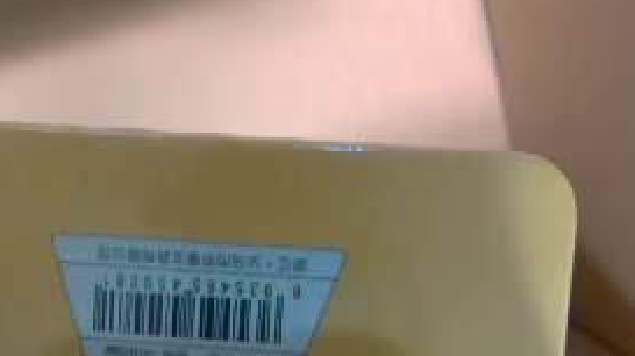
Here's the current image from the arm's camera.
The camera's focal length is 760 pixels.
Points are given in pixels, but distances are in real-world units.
Please estimate how far pixel <452, 305> lies from pixel <459, 285>. Reply in plain English.

Measured point to point, pixel <452, 305> and pixel <459, 285> are 2 millimeters apart.

Which is closer: pixel <631, 298>, pixel <415, 259>? Reply in plain English.

From the camera's viewpoint, the closer of pixel <631, 298> and pixel <415, 259> is pixel <415, 259>.

Given 140 millimeters, is pixel <452, 305> nearer the camera than that?

yep

distance from camera to pixel <17, 26>? Reply in plain English.

Pixel <17, 26> sits 222 millimeters from the camera.

Range to pixel <289, 233>? Reply in plain English.

The camera sees pixel <289, 233> at a depth of 81 millimeters.

Range to pixel <459, 285>? Reply in plain English.

The depth of pixel <459, 285> is 83 millimeters.

Distance from pixel <631, 298> to pixel <289, 233>? Reply in plain English.

The distance from pixel <289, 233> to pixel <631, 298> is 164 millimeters.

